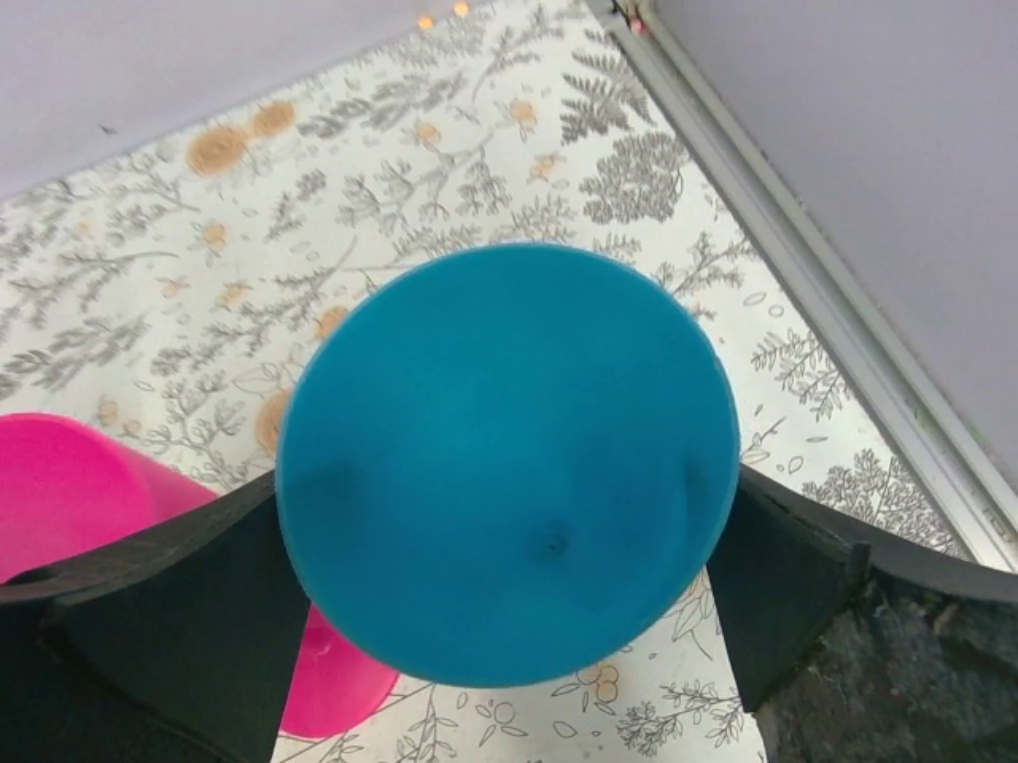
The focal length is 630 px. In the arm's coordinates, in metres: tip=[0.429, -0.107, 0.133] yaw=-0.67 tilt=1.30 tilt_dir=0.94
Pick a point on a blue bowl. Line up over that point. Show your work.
Blue bowl: at (506, 476)
Going straight down, the gripper lands at: (511, 466)
Offset right in the image ≈ 0.001 m
Offset up in the image ≈ -0.007 m
Image right, in the arm's axes = (cos(yaw), sin(yaw)) = (cos(-0.67), sin(-0.67)) = (0.784, -0.621)
Image up, in the arm's axes = (-sin(yaw), cos(yaw)) = (0.621, 0.784)
Move = offset right × image right + offset up × image up = 0.001 × (0.784, -0.621) + (-0.007) × (0.621, 0.784) = (-0.004, -0.006) m
Target = tip + move = (0.429, -0.107) + (-0.004, -0.006) = (0.425, -0.113) m
Length of the move = √((-0.004)² + (-0.006)²) = 0.007 m
Lined up already (within 0.02 m)? 0.007 < 0.02, so yes
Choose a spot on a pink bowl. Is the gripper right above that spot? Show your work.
Pink bowl: at (80, 491)
Going straight down, the gripper lands at: (511, 466)
Offset right in the image ≈ -0.094 m
Offset up in the image ≈ -0.009 m
Image right, in the arm's axes = (cos(yaw), sin(yaw)) = (cos(-0.67), sin(-0.67)) = (0.784, -0.621)
Image up, in the arm's axes = (-sin(yaw), cos(yaw)) = (0.621, 0.784)
Move = offset right × image right + offset up × image up = -0.094 × (0.784, -0.621) + (-0.009) × (0.621, 0.784) = (-0.079, 0.051) m
Target = tip + move = (0.429, -0.107) + (-0.079, 0.051) = (0.350, -0.056) m
Length of the move = √((-0.079)² + 0.051²) = 0.094 m
Lined up (within 0.02 m)? 0.094 ≥ 0.02, so no
